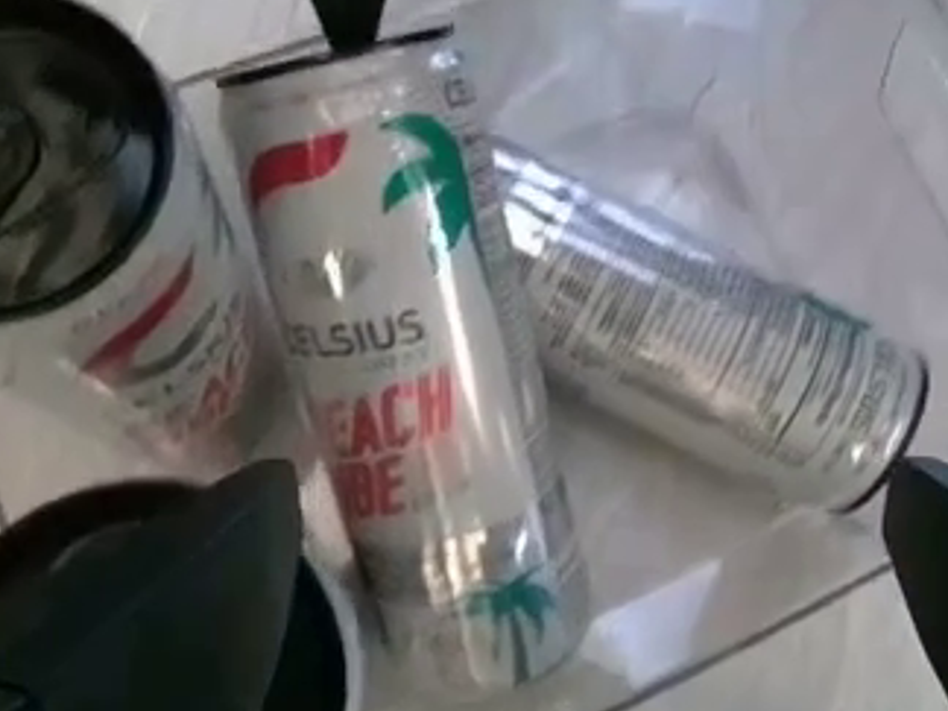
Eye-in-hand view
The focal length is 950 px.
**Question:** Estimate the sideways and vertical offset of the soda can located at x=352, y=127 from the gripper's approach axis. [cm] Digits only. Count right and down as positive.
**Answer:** -4.3, -2.7

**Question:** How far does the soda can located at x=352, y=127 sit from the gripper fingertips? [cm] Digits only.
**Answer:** 11.4

